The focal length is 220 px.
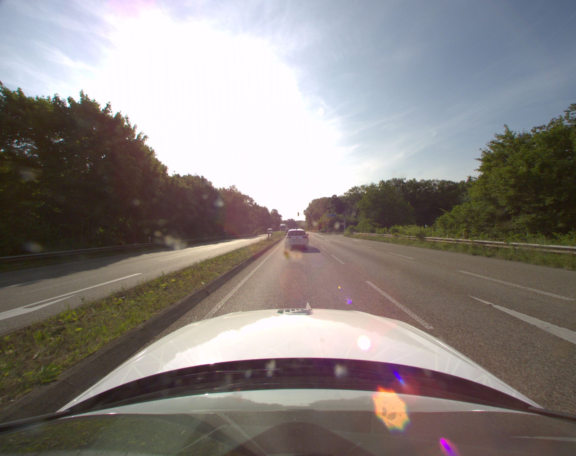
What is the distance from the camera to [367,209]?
45901 millimetres

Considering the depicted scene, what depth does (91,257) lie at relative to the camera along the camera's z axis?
53.8 feet

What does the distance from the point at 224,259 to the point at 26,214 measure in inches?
813

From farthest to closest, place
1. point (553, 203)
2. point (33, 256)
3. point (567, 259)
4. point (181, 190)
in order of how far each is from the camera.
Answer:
point (181, 190), point (33, 256), point (553, 203), point (567, 259)

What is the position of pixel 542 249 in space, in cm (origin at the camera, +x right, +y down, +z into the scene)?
(1040, 88, 861)

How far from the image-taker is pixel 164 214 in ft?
111

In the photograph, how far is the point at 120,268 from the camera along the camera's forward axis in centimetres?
1003

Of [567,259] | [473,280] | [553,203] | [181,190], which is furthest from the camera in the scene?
[181,190]

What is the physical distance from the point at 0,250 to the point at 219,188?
4199 centimetres

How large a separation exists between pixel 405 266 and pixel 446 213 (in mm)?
16184

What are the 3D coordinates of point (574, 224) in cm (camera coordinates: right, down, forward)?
(1319, -18, 968)

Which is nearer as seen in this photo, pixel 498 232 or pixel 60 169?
pixel 498 232

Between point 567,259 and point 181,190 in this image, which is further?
point 181,190

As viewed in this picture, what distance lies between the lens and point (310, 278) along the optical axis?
21.4 ft

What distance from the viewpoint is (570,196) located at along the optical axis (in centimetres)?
960

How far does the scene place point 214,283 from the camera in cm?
566

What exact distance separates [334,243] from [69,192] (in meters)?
23.9

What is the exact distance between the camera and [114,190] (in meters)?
19.6

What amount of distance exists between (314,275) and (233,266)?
306 centimetres

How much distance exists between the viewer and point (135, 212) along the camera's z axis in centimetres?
2529

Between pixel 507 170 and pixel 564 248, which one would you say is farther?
pixel 507 170

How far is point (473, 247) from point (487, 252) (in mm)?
994

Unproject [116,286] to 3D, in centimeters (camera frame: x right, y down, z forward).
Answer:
(-467, 157, 597)
